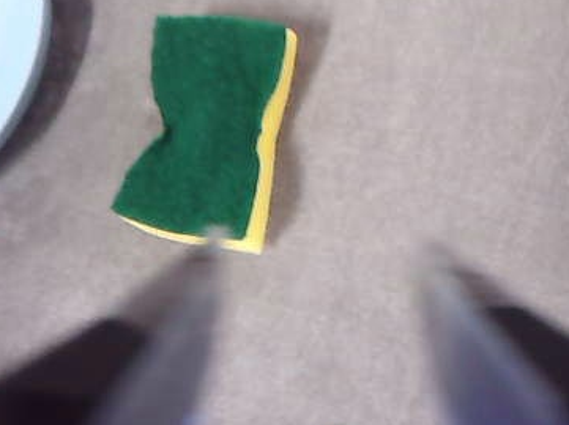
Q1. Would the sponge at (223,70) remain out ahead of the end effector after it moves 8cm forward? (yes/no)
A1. yes

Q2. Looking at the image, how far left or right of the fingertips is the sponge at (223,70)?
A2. 4cm left, roughly.

